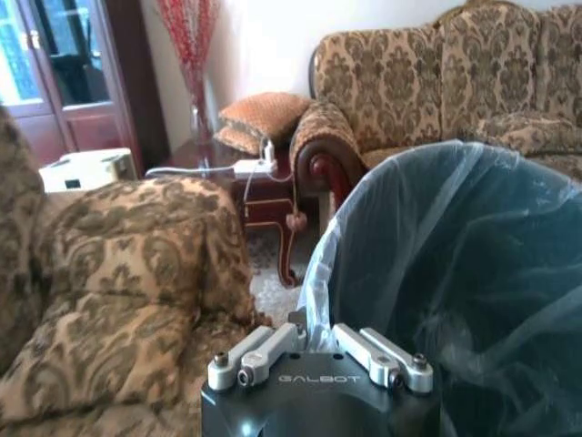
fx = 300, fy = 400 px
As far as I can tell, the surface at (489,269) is 24.1cm from the camera.
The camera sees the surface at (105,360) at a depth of 63.0cm.
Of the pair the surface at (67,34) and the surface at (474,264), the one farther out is the surface at (67,34).
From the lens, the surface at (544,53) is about 166.8cm away.
